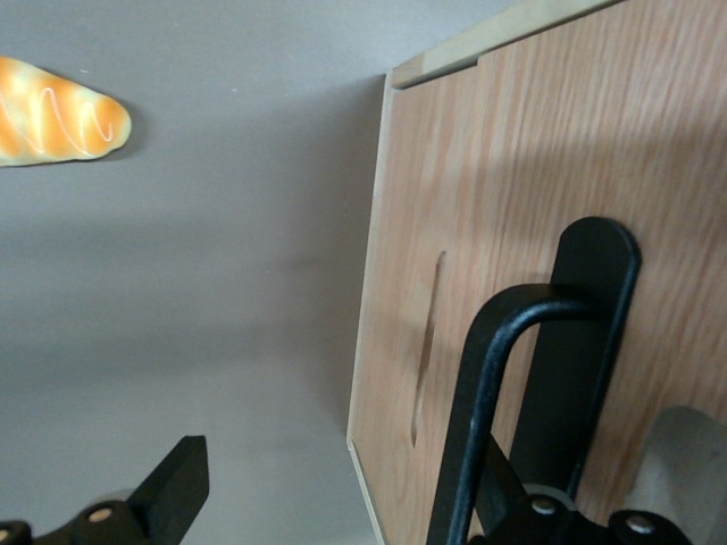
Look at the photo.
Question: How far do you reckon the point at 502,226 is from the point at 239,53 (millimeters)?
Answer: Around 243 mm.

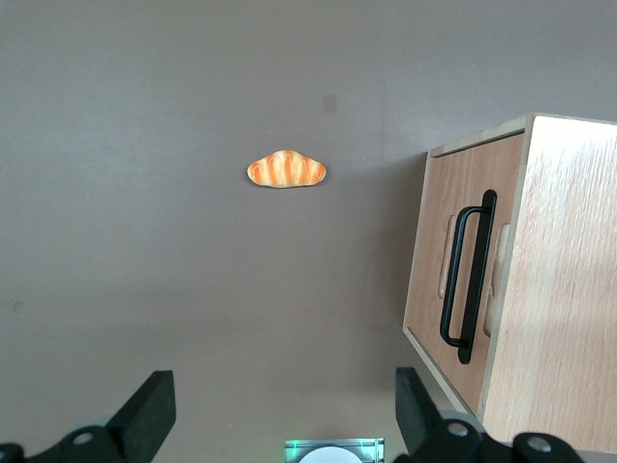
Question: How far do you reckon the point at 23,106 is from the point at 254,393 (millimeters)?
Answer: Around 669 mm.

